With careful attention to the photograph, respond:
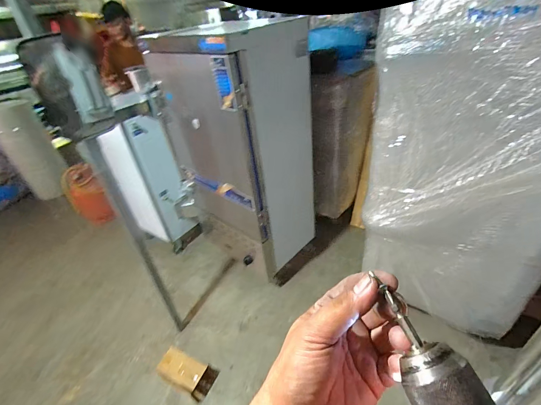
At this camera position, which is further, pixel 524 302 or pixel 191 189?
pixel 191 189

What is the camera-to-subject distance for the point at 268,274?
1.82 meters

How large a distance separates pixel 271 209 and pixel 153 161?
88.0 cm

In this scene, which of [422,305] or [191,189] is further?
[191,189]

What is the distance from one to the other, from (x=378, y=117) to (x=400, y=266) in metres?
0.78

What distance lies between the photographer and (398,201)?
1209 mm

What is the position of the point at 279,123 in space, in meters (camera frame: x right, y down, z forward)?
(0.048, -0.429, 1.562)

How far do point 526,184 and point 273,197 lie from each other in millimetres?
1135

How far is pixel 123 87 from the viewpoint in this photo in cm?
208.1

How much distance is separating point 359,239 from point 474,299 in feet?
2.67

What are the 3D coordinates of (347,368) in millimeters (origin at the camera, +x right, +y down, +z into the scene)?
(63, 134, 230)

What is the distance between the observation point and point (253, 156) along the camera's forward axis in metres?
1.33

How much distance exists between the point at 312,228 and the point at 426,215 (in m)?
0.81

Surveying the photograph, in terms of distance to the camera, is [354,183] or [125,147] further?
[354,183]

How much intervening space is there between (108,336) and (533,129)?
7.351 feet

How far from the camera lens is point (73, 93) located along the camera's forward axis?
1248 millimetres

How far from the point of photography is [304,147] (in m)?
1.66

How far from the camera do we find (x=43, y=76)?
3.620 ft

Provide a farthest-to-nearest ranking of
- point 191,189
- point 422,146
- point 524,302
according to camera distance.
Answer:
point 191,189, point 524,302, point 422,146

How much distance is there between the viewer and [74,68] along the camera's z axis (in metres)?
1.22

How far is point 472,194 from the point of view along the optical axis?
3.450 feet

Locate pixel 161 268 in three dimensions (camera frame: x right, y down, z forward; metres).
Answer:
(-0.805, 0.488, 2.115)

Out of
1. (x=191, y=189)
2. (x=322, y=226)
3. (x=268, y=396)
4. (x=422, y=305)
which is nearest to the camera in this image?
(x=268, y=396)
